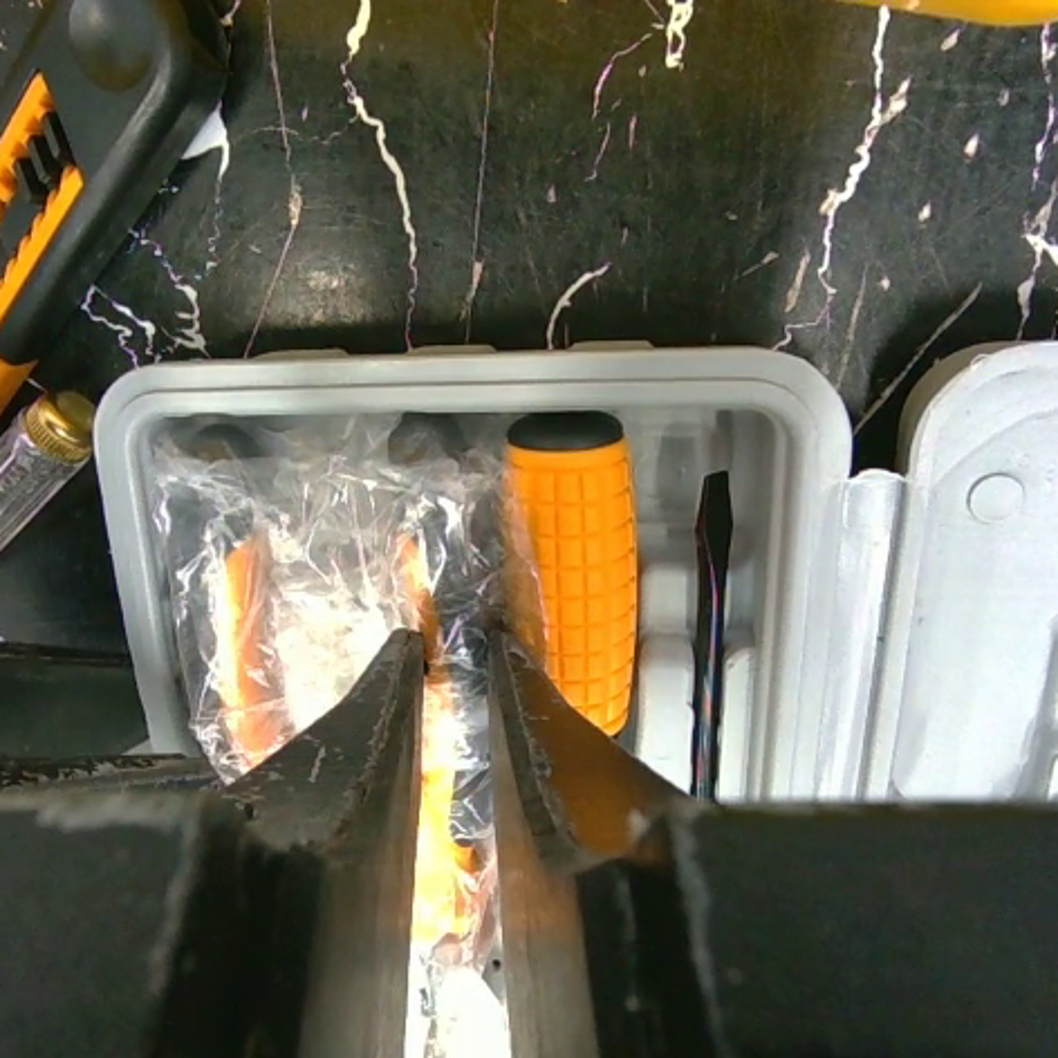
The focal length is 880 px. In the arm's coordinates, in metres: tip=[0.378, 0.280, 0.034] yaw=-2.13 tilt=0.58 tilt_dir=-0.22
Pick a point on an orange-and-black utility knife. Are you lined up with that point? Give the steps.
Orange-and-black utility knife: at (113, 84)
Spot straight below the gripper: (457, 661)
Offset right in the picture ~ -0.053 m
Offset up in the picture ~ 0.091 m
Picture right, in the arm's axes = (cos(yaw), sin(yaw)) = (cos(-2.13), sin(-2.13)) = (-0.531, -0.848)
Picture up, in the arm's axes = (-sin(yaw), cos(yaw)) = (0.848, -0.531)
Move = offset right * picture right + offset up * picture up = -0.053 * (-0.531, -0.848) + 0.091 * (0.848, -0.531) = (0.105, -0.003) m
Target = tip + move = (0.378, 0.280) + (0.105, -0.003) = (0.483, 0.277) m
Length of the move = sqrt(0.105**2 + (-0.003)**2) = 0.105 m
Lined up (within 0.02 m)? 0.105 >= 0.02, so no
